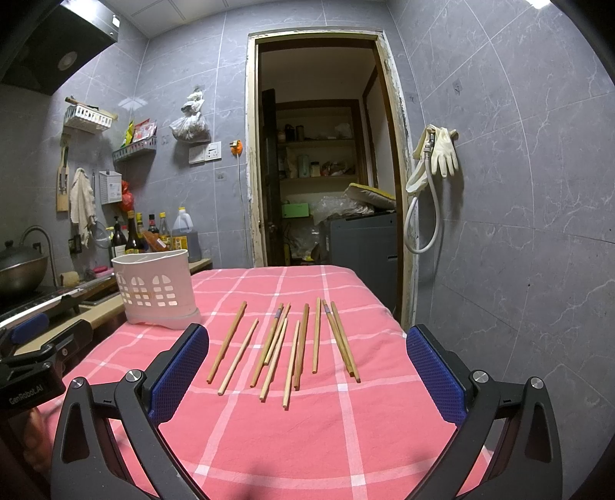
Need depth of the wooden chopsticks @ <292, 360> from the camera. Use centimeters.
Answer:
25.6 centimetres
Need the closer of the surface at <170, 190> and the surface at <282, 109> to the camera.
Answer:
the surface at <170, 190>
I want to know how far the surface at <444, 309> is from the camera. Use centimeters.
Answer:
92.6 centimetres
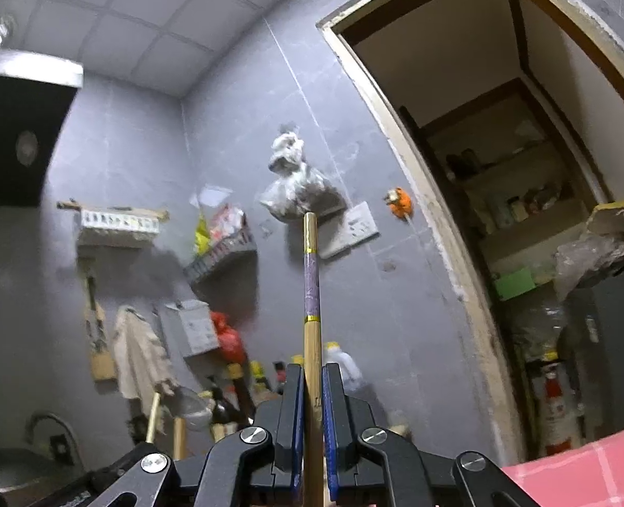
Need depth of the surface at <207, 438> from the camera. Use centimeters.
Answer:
79.1 centimetres
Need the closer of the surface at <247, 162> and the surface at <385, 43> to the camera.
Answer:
the surface at <247, 162>
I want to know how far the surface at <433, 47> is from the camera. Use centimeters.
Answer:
141.2 centimetres
